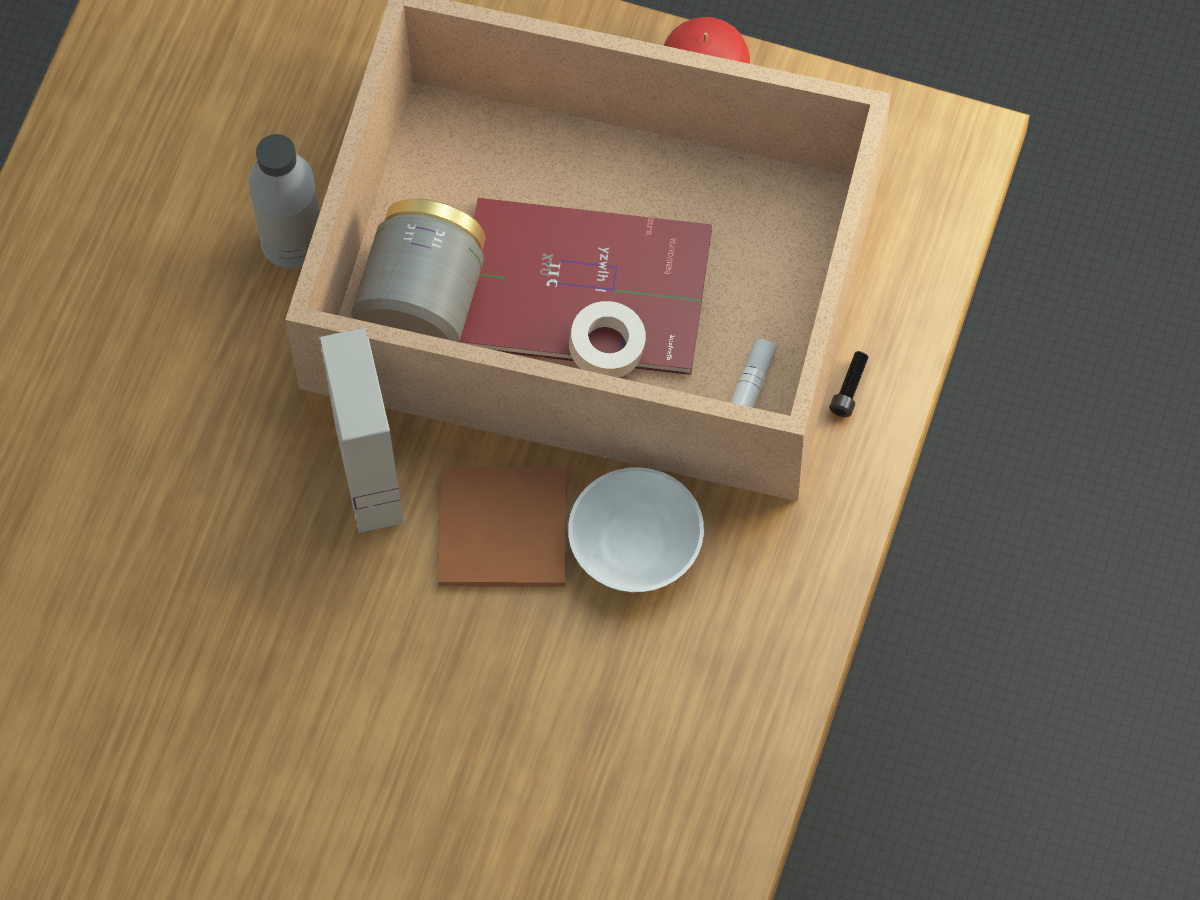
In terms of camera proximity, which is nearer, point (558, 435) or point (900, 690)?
point (558, 435)

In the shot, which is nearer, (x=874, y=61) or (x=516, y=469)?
(x=516, y=469)

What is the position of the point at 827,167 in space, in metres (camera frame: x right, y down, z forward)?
(0.182, -0.226, 2.990)

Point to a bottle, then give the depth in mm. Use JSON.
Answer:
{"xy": [283, 201], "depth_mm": 2872}

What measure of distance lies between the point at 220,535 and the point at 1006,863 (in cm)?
95.1

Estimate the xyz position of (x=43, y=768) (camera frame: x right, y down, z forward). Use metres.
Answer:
(-0.416, 0.238, 2.794)

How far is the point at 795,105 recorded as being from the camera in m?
2.915

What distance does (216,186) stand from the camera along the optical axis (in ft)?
9.841

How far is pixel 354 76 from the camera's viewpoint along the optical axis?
3.041 meters

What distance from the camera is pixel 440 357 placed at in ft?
9.203

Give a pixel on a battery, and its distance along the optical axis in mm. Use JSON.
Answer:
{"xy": [754, 373], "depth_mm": 2900}

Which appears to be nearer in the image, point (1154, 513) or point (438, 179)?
point (438, 179)

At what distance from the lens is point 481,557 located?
2.852 meters

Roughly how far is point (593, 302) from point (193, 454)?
13.16 inches

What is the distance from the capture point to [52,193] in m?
2.999

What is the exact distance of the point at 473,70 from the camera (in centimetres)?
299.3

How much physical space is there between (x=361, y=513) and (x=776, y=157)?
0.457 metres

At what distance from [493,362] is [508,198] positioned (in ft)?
0.770

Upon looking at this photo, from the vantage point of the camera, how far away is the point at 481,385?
9.290ft
